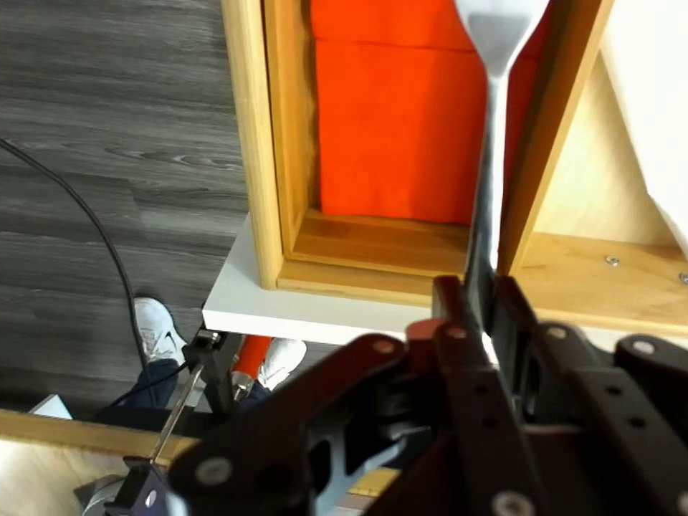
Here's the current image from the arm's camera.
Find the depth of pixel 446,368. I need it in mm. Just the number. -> 106
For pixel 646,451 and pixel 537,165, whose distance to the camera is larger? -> pixel 537,165
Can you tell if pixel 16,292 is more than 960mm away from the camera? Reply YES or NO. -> YES
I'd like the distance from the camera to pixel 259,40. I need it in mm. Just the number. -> 252
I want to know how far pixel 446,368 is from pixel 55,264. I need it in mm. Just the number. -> 1749
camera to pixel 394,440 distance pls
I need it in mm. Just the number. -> 122
